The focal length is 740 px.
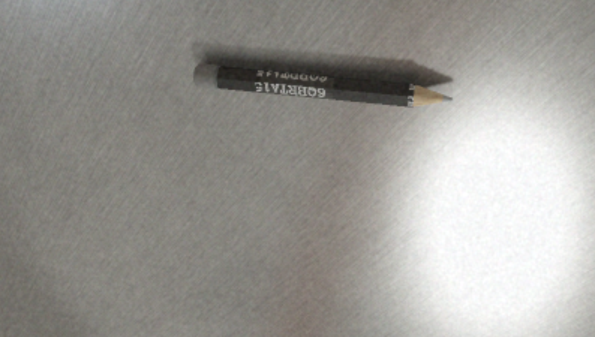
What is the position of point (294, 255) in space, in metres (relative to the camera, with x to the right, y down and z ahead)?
(-0.001, 0.039, 0.326)

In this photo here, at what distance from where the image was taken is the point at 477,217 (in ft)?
0.937

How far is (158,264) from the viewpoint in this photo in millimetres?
354

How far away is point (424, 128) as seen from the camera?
0.264 metres

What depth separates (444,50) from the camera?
241 mm

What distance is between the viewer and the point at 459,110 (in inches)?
10.04

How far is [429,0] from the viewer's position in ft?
0.759

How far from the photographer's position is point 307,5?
24.3 centimetres

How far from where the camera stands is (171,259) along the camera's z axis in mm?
349
